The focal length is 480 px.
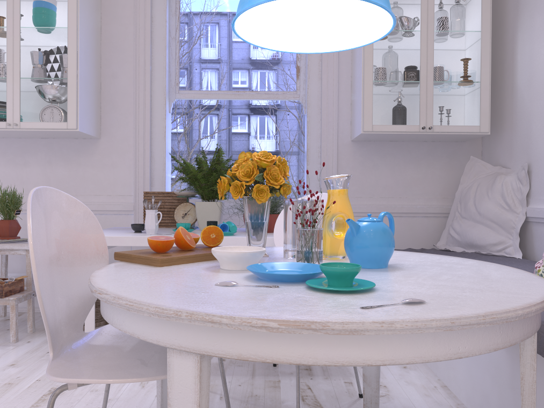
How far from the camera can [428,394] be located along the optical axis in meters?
2.00

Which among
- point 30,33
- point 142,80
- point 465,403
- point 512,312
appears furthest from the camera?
point 142,80

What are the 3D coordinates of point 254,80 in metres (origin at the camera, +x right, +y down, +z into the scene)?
(-0.13, -0.93, 3.56)

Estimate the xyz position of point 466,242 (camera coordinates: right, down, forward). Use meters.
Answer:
(1.22, 0.24, 3.00)

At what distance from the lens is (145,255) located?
135 centimetres

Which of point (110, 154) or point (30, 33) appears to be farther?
point (110, 154)

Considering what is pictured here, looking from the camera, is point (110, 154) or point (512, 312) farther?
point (110, 154)

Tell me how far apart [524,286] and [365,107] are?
7.02 ft

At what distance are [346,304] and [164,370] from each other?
44 cm

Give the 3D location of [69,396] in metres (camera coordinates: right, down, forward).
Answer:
(-0.83, 0.79, 1.94)

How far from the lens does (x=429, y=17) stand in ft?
9.90

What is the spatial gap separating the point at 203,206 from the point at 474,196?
1.75 metres

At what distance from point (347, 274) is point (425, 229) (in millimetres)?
2639

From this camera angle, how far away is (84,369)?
3.48 ft

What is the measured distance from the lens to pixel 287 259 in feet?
4.85

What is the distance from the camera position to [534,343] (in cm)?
101

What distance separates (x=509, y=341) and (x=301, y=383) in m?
1.40

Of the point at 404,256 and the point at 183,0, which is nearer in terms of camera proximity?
the point at 404,256

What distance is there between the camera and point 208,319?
77cm

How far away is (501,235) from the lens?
2865 mm

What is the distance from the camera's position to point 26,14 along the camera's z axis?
3004mm

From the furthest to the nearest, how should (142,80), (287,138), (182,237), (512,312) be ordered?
(287,138)
(142,80)
(182,237)
(512,312)

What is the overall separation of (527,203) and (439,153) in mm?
771
